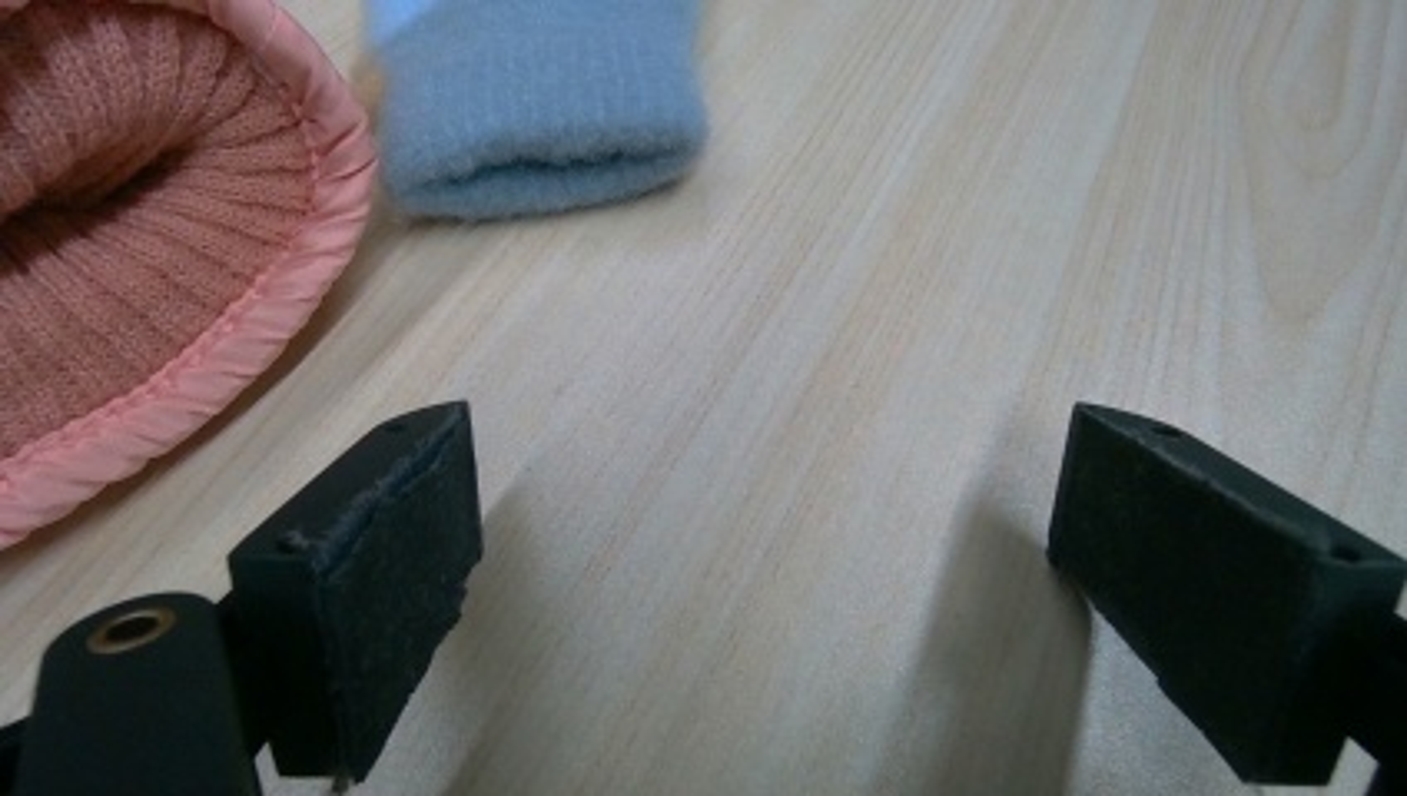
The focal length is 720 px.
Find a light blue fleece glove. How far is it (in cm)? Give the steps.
Position in the image: (539, 104)
Opposite edges: (383, 109), (701, 109)
Span in pixels = 701 − 383 = 318 px
Real span ≈ 5.6 cm
Depth = focal length × real span / span in pixels = 720 × 5.6 / 318 = 12.7 cm
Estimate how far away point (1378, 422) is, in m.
0.113
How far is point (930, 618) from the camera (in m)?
0.099
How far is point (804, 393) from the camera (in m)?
0.115
